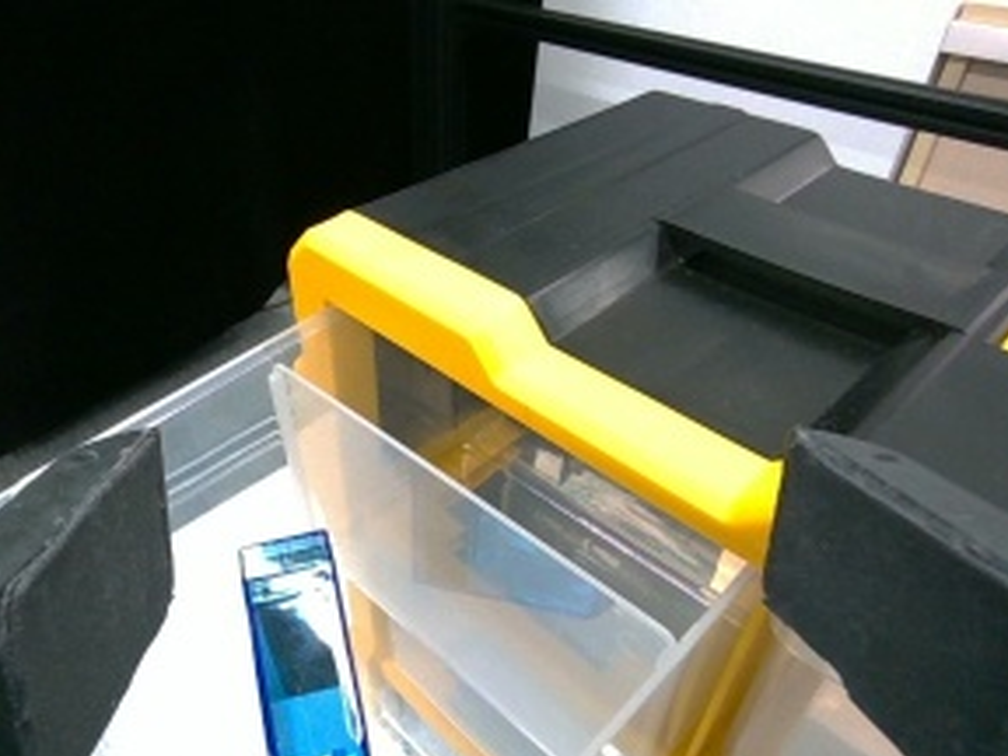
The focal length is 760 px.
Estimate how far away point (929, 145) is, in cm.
110.5
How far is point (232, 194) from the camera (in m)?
1.324
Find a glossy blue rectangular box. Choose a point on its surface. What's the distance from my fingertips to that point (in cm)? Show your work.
Where the fingertips would meet: at (460, 477), depth ≈ 11.2 cm
Glossy blue rectangular box: at (306, 712), depth ≈ 15.2 cm
Forward = object depth - fingertip depth = 15.2 - 11.2 = 4.0 cm
Right of the fingertips ≈ -2.8 cm
Down from the fingertips ≈ 5.0 cm
Straight-line distance = √(forward² + right² + down²) = √(4.0² + (-2.8)² + 5.0²) = 7.0 cm
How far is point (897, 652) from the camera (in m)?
0.076
